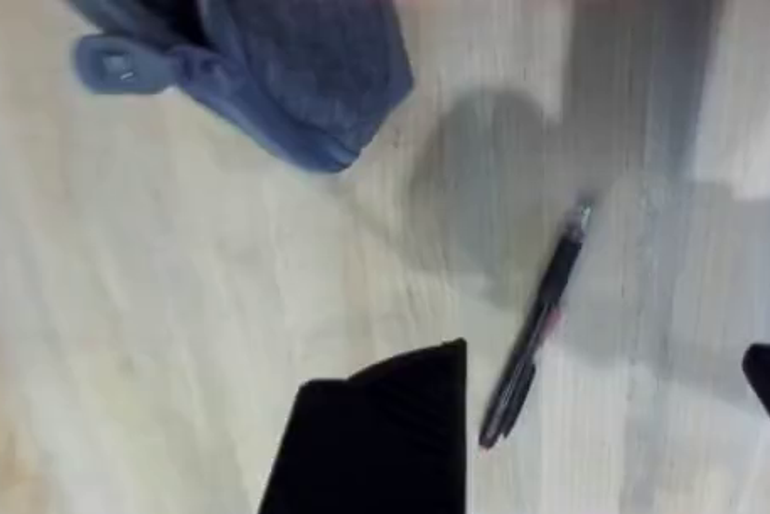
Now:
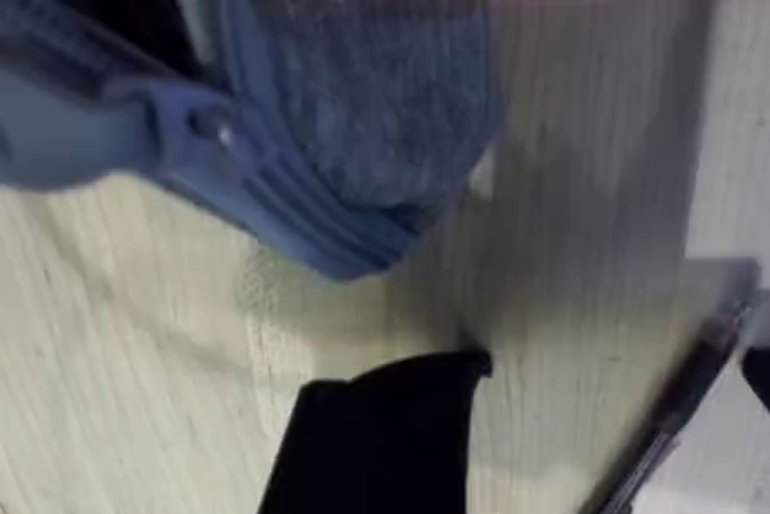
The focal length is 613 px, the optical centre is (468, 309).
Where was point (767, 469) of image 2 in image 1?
[636, 340]
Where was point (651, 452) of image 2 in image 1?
[543, 322]
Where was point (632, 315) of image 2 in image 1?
[516, 218]
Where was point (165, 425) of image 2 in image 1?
[224, 301]
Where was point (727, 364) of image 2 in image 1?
[589, 255]
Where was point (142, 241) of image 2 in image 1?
[209, 175]
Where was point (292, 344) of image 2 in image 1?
[299, 243]
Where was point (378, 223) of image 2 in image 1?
[315, 133]
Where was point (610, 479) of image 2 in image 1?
[521, 346]
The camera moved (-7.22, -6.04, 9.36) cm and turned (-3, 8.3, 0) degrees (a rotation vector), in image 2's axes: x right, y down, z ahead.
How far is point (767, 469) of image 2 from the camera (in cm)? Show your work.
In image 1: (636, 340)
Lens distortion: small
With the camera's turn undone = (636, 340) rotated by (3, -8.3, 0) degrees = (543, 307)
Shift in x = 543 - 767 = -224 px
Pixels from centre = 543 - 468 = 75 px
Depth = (focal length * move right - pixels from centre * move ahead) / shift = (613 * (-7.22) - 75 * 9.36) / (-224) = (-4425.86 - 702) / (-224) = -5127.86 / (-224) = 22.9 cm
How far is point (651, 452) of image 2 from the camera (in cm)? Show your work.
In image 1: (543, 322)
Lens distortion: small
With the camera's turn undone = (543, 322) rotated by (3, -8.3, 0) degrees = (454, 290)
Shift in x = 454 - 651 = -197 px
Pixels from centre = 454 - 468 = -14 px
Depth = (focal length * move right - pixels from centre * move ahead) / shift = (613 * (-7.22) - (-14) * 9.36) / (-197) = (-4425.86 - (-131.04)) / (-197) = -4294.82 / (-197) = 21.8 cm
